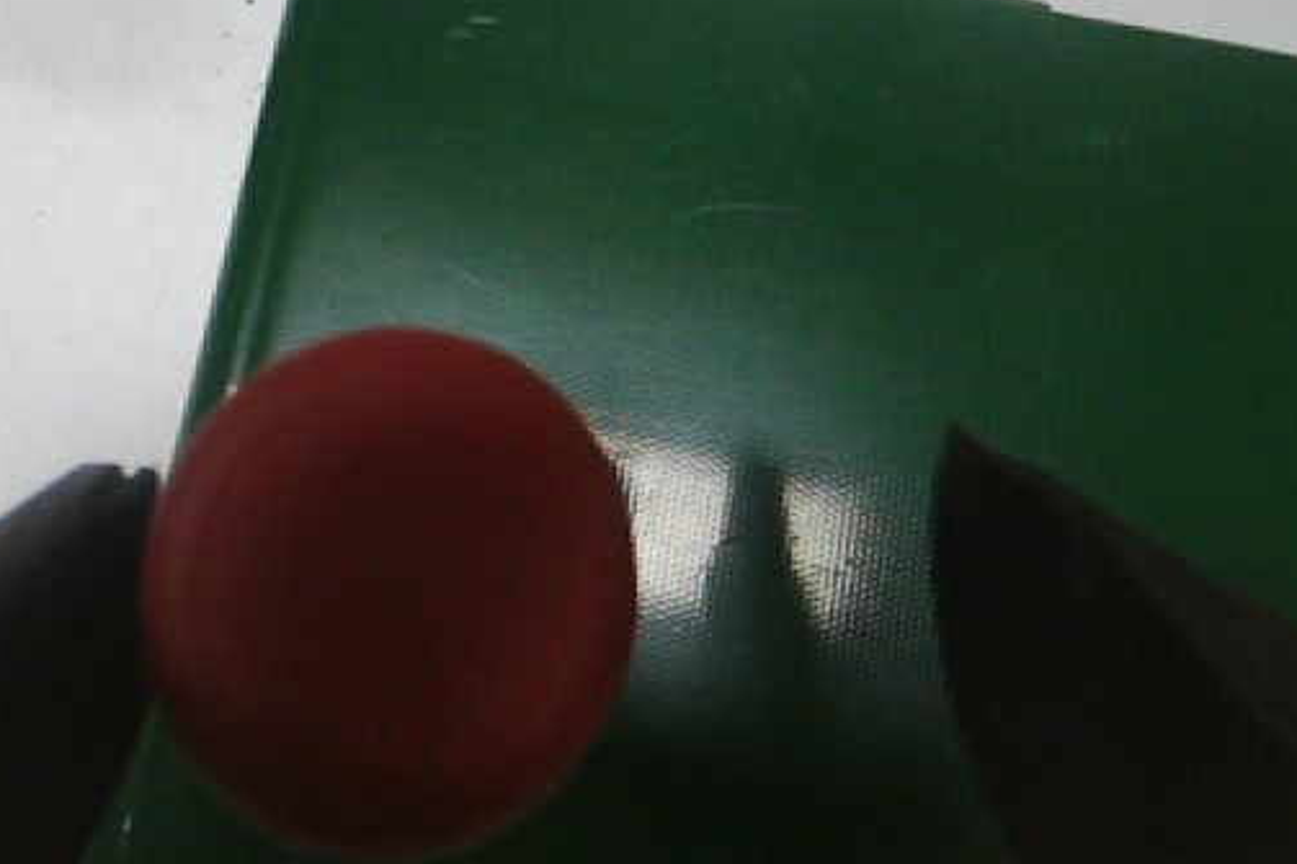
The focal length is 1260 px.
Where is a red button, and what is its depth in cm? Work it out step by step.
Pixel: (395, 594)
Edges: (390, 328), (390, 857)
Apparent size = 857 - 328 = 529 px
Actual size: about 3.8 cm
Depth = focal length * actual size / apparent size = 1260 * 3.8 / 529 = 9.1 cm
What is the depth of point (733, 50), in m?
0.184
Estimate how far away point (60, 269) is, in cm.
24.4
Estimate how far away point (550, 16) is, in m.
0.184
